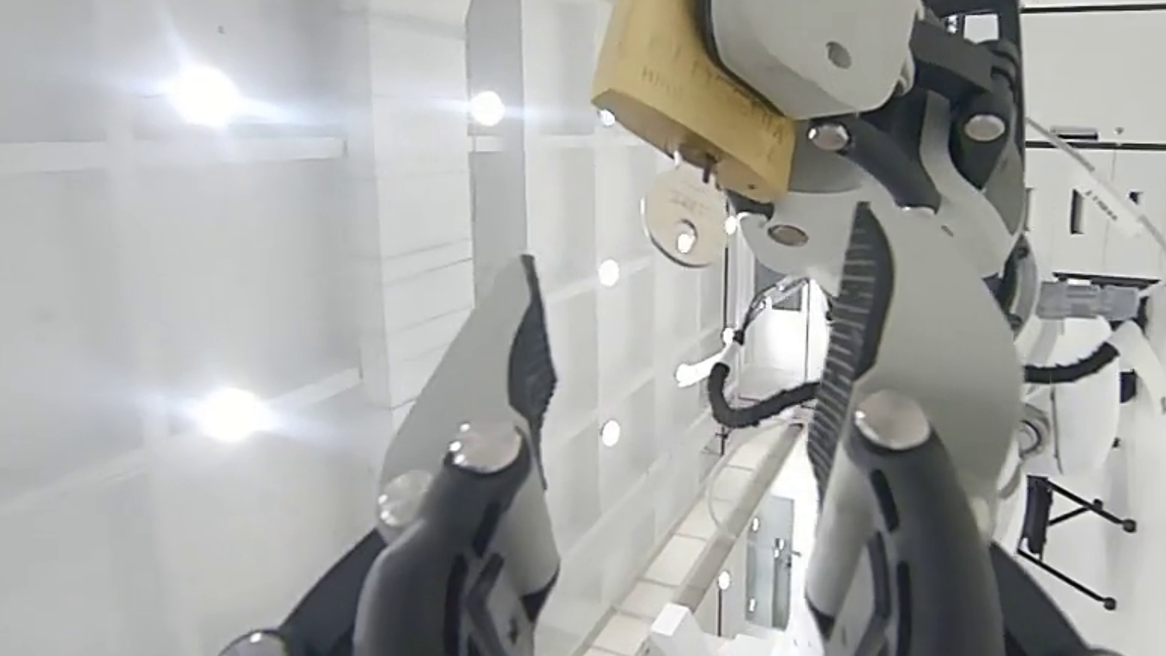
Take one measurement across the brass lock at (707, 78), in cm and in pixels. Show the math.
Actual size ≈ 4.4 cm
Opposite edges: (609, 16), (794, 133)
Size in pixels = √((794 − 609)² + (133 − 16)²) = 219 px
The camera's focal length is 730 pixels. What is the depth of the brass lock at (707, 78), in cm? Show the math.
Distance from the camera = focal length × actual size ÷ size in pixels = 730 × 4.4 ÷ 219 = 14.7 cm
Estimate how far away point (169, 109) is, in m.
2.591
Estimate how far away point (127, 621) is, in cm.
255.8
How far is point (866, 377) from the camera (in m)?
0.094
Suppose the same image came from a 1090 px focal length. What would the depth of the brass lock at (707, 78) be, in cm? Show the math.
Distance from the camera = focal length × actual size ÷ size in pixels = 1090 × 4.4 ÷ 219 = 21.9 cm
